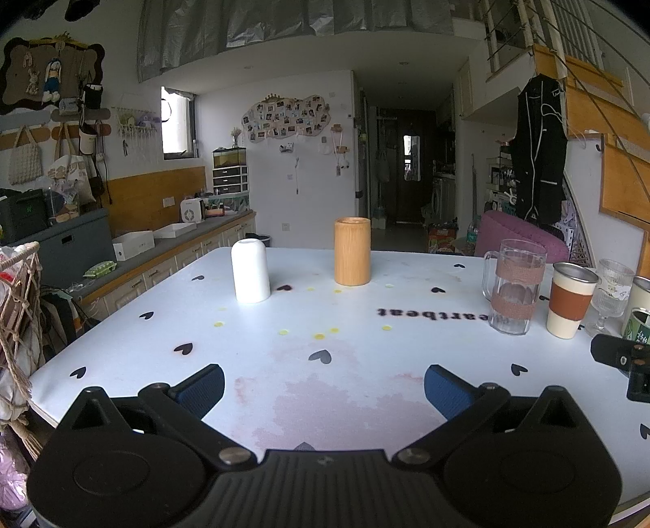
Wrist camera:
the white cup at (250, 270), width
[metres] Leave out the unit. 0.058
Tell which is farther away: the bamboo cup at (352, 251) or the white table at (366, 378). bamboo cup
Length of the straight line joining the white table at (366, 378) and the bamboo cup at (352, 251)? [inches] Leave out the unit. 10.5
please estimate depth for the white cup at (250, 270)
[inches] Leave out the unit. 18.9
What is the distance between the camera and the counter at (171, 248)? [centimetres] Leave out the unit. 177.1
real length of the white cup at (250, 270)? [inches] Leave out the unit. 4.3
